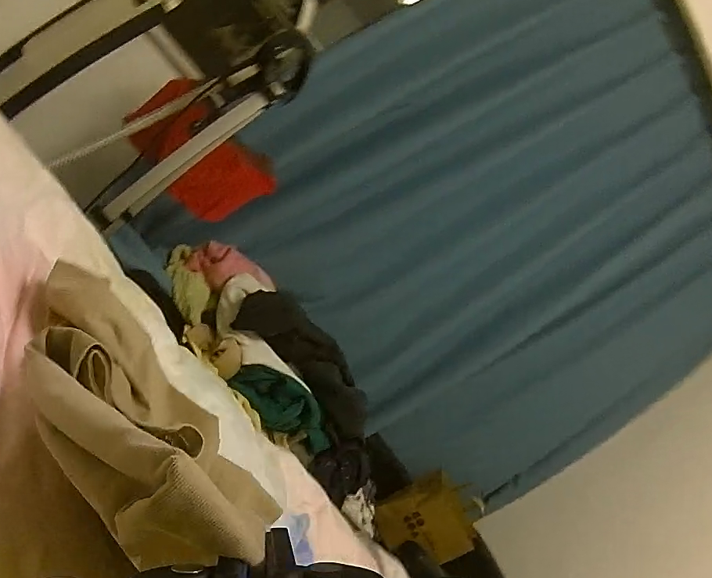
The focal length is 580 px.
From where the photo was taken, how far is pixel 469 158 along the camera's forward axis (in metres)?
1.751

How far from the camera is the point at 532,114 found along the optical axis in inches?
68.41

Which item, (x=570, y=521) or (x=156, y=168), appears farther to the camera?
(x=570, y=521)

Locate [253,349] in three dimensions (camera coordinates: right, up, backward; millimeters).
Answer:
(-235, -137, -1318)

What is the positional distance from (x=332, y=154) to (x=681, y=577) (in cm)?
169.7

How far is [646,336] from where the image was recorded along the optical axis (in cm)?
204.4

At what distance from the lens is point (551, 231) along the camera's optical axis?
186.2 cm

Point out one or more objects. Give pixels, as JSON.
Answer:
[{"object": "beige garment", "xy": [127, 421]}]

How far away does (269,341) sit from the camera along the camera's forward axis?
134.4cm

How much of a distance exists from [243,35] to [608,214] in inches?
51.66

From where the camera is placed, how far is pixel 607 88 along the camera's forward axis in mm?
1760

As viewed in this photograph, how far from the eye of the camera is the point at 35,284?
1.395ft

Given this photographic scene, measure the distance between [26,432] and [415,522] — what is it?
5.479 ft

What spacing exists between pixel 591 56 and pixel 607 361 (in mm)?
1086

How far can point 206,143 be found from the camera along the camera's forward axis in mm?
1087

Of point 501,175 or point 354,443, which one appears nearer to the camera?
point 354,443

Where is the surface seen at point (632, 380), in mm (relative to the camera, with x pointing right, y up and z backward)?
(1094, -308, -2085)

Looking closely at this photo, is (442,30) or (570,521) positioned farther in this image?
(570,521)
